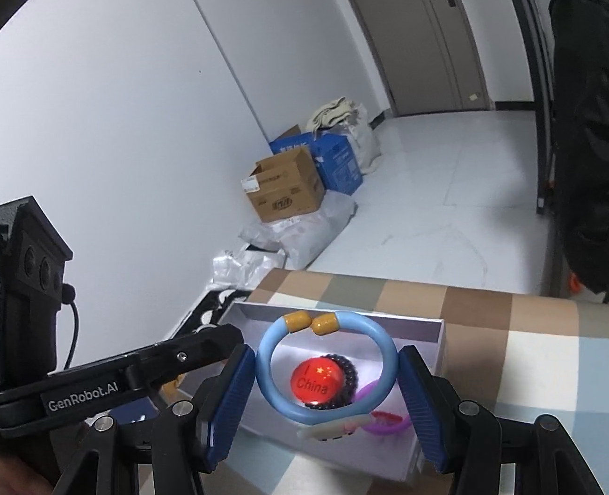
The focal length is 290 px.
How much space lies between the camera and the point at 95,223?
75.5cm

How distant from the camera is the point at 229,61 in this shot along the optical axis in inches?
42.62

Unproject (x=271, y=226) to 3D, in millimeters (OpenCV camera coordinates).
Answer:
(-135, -86, 1161)

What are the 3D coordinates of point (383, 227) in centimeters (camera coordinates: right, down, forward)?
(30.1, -8.1, 108.0)

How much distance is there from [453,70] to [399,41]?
1.562ft

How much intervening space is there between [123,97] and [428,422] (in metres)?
1.13

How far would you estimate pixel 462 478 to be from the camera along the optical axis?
4.1 centimetres

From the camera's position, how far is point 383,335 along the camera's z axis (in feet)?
0.38

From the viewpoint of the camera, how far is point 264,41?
1221 millimetres

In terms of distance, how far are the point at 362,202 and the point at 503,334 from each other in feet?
3.77

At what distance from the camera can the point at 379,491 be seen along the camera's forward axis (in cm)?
13.1

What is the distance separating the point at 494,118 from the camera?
1.56 meters

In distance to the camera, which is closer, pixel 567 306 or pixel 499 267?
pixel 567 306

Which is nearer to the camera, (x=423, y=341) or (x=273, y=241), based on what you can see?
(x=423, y=341)

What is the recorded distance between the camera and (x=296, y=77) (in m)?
1.42

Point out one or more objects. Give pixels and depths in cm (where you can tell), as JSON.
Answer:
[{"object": "open grey box", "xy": [418, 324], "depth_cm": 16.1}, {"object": "purple ring", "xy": [385, 427]}, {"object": "light blue bangle", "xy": [389, 365]}]

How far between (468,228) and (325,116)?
83.1 cm

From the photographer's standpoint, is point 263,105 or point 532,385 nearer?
point 532,385
